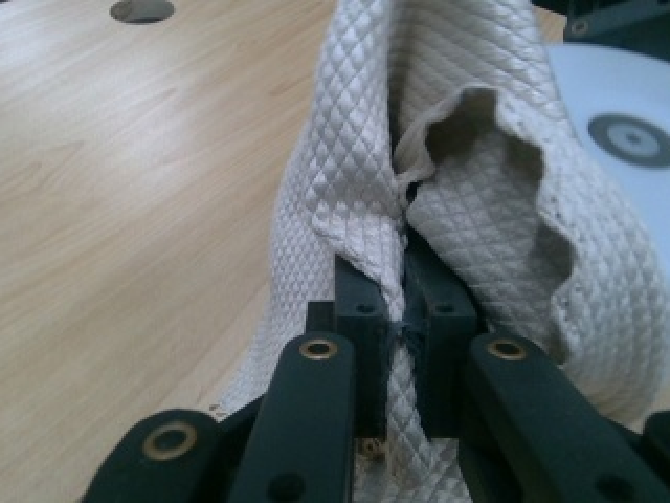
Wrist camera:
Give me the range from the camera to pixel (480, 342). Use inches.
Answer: approximately 2.9 inches
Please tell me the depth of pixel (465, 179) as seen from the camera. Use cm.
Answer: approximately 8.7 centimetres
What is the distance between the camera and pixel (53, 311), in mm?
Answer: approximately 195 millimetres
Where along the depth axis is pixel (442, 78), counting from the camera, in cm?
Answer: approximately 8.9 centimetres
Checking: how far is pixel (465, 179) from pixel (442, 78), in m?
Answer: approximately 0.021 metres
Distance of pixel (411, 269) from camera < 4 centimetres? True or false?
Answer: false
